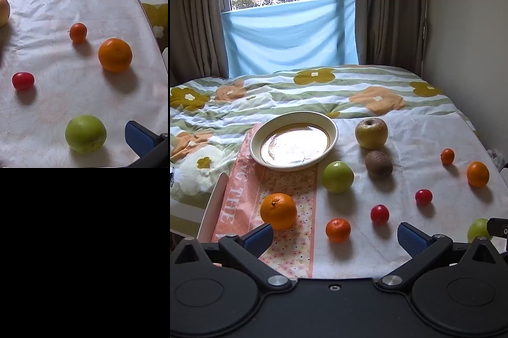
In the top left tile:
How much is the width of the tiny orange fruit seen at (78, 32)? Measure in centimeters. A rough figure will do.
3 cm
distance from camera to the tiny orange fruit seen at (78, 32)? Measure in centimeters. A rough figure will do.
37 cm
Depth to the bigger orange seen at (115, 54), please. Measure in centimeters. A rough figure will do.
32 cm
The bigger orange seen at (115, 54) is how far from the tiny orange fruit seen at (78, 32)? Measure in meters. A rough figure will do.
0.09 m
